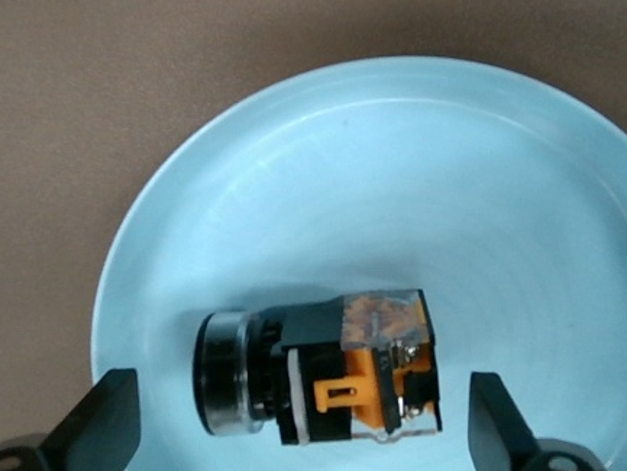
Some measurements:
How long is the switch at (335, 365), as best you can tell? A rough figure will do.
65mm

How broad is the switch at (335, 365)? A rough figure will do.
39mm

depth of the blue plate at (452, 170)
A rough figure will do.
165mm

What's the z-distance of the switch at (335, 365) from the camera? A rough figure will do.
148mm

